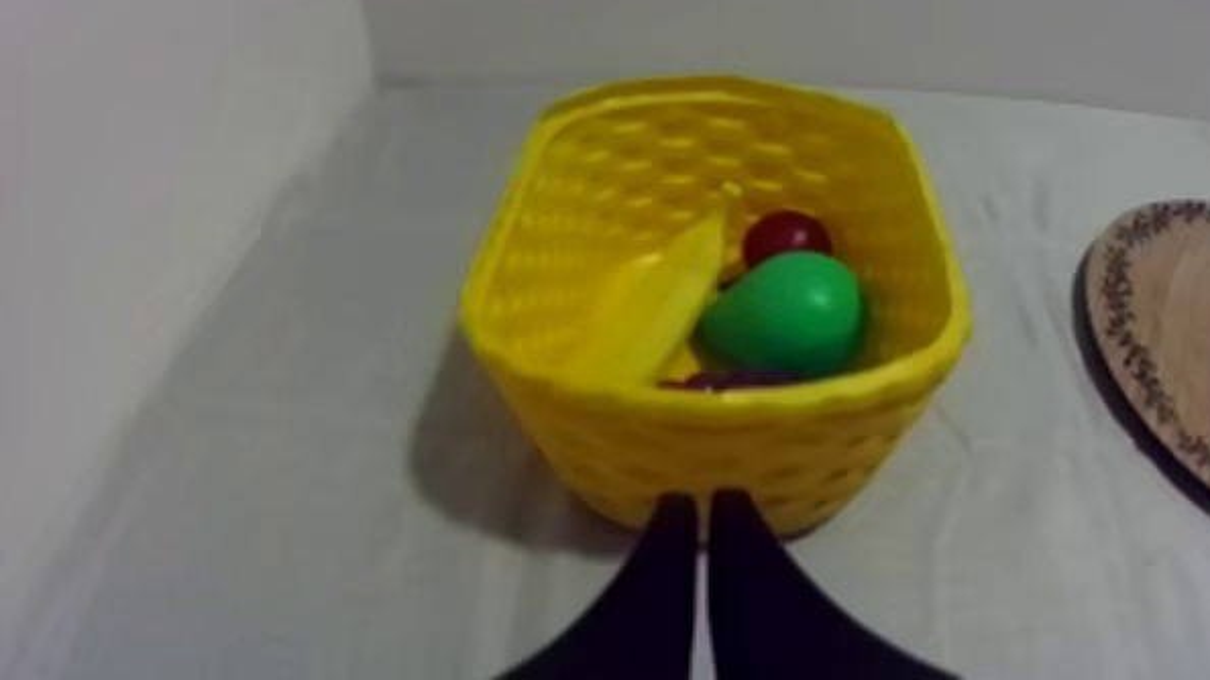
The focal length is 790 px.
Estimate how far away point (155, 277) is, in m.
0.384
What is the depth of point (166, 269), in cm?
39.3
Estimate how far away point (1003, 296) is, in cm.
42.5
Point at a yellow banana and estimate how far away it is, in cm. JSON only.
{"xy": [650, 306], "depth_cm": 37.6}
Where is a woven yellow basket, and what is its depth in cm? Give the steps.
Position in the image: (813, 457)
Opposite edges: (460, 293), (971, 314)
Size in the image = √((971 − 460)² + (314 − 293)²) = 511 px
Real size ≈ 18.0 cm
Depth = focal length × real size ÷ size in the image = 790 × 18.0 ÷ 511 = 27.8 cm
